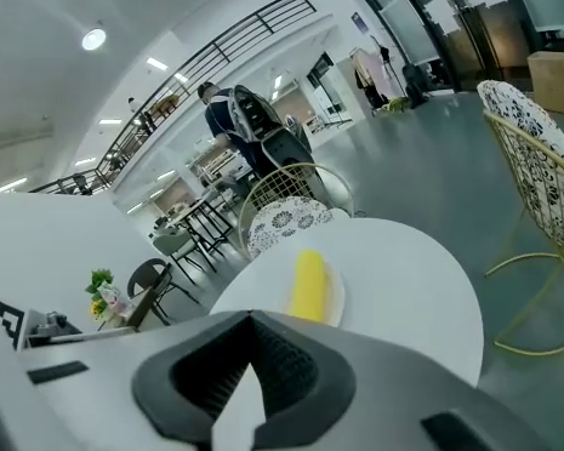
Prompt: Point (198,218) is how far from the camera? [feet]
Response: About 9.5 ft from the camera.

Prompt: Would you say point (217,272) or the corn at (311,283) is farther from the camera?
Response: Point (217,272) is farther.

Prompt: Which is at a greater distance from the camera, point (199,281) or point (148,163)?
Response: Point (148,163), I'd say.

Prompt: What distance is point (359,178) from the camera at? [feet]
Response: That's 7.4 ft.

